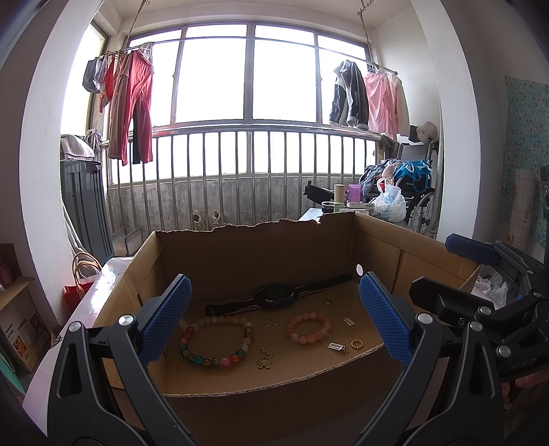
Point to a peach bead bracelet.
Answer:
(308, 328)

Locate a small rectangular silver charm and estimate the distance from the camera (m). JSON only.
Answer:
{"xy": [347, 320], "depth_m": 0.254}

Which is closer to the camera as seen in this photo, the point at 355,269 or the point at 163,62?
the point at 355,269

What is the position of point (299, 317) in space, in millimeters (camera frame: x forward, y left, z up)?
(262, -35, -131)

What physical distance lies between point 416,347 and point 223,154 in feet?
6.512

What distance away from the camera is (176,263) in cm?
27.3

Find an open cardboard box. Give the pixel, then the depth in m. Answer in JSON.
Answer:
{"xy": [240, 250], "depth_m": 0.299}

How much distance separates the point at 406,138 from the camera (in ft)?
5.652

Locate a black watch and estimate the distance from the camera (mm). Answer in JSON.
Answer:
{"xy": [276, 295], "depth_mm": 299}

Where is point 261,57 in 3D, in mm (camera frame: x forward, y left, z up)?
(1763, 125, 1734)

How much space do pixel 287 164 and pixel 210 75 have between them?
1.250 meters

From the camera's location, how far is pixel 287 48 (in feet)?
5.833

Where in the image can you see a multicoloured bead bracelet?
(215, 339)

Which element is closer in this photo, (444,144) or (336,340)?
(336,340)

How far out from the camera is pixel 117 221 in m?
1.689

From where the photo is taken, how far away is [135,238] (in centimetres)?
162.2

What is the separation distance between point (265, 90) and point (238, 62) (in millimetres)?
441

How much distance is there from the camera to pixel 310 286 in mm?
339

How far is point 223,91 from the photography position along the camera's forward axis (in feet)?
5.937

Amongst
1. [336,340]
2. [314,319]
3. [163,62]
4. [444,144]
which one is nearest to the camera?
[336,340]

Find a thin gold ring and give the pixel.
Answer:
[327, 301]

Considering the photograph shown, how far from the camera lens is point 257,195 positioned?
2.017 m

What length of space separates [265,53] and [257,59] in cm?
11.8
